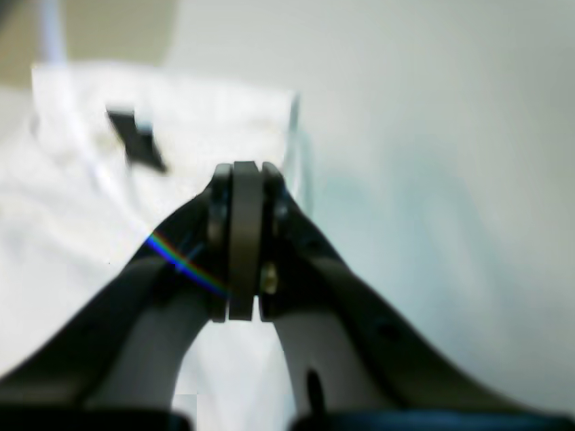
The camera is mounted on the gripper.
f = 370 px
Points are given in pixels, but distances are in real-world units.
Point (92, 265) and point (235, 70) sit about 17.2 cm from each other.
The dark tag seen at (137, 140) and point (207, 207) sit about 12.9 cm from each other.
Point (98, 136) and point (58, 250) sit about 7.1 cm from each other.
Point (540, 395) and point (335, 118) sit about 19.5 cm from each other.
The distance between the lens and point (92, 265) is 19.8 cm.
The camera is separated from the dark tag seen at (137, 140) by 20.0 cm.
